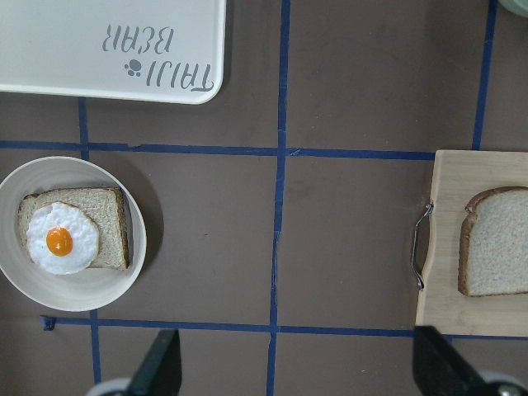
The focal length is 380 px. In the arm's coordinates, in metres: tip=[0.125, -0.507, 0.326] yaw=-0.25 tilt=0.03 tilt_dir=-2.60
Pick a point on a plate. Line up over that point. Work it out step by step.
Plate: pixel (88, 289)
Spot straight below the gripper: (280, 210)
Offset right in the picture ≈ -0.253 m
Offset up in the picture ≈ -0.100 m
Picture right, in the arm's axes = (cos(yaw), sin(yaw)) = (cos(-0.25), sin(-0.25)) = (0.969, -0.247)
Picture up, in the arm's axes = (-sin(yaw), cos(yaw)) = (0.247, 0.969)
Move = offset right · picture right + offset up · picture up = -0.253 · (0.969, -0.247) + (-0.100) · (0.247, 0.969) = (-0.270, -0.034) m
Goal = tip + move = (0.125, -0.507) + (-0.270, -0.034) = (-0.145, -0.541) m
Length of the move = √((-0.270)² + (-0.034)²) = 0.272 m
Lined up to begin with (within 0.02 m)? 0.272 ≥ 0.02, so no
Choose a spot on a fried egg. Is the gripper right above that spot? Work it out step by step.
Fried egg: pixel (63, 235)
Spot straight below the gripper: (280, 210)
Offset right in the picture ≈ -0.265 m
Offset up in the picture ≈ -0.021 m
Picture right, in the arm's axes = (cos(yaw), sin(yaw)) = (cos(-0.25), sin(-0.25)) = (0.969, -0.247)
Picture up, in the arm's axes = (-sin(yaw), cos(yaw)) = (0.247, 0.969)
Move = offset right · picture right + offset up · picture up = -0.265 · (0.969, -0.247) + (-0.021) · (0.247, 0.969) = (-0.262, 0.045) m
Goal = tip + move = (0.125, -0.507) + (-0.262, 0.045) = (-0.137, -0.462) m
Length of the move = √((-0.262)² + 0.045²) = 0.266 m
Lined up (within 0.02 m)? 0.266 ≥ 0.02, so no
